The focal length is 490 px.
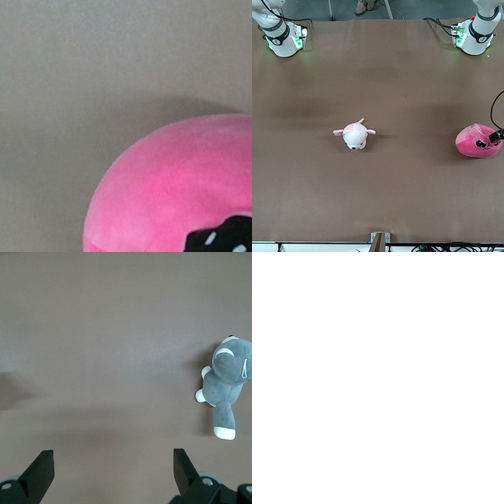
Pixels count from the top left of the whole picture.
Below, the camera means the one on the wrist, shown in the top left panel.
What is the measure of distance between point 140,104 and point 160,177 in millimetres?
107

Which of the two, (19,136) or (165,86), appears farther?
(19,136)

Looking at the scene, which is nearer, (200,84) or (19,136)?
(200,84)

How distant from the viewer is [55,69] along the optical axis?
319 mm

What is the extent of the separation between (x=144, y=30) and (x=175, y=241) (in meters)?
0.151

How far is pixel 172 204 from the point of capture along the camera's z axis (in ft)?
0.668

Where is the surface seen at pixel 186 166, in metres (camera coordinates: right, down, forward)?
(0.026, 0.017, 0.207)

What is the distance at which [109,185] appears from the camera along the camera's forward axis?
0.780 feet

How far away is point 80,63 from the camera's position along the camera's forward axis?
0.316 m

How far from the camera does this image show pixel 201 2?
0.296 metres

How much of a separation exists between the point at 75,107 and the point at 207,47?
9.2cm

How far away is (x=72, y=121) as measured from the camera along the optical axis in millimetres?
322

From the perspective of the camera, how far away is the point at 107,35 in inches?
12.20

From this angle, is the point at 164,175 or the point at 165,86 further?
the point at 165,86

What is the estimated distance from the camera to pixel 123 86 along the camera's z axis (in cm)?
31.2

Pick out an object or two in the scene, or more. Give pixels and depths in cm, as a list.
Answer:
- pink toy (242, 195): 18.9 cm

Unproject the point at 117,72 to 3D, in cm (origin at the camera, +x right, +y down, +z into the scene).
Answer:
(-0.4, -3.3, 31.2)
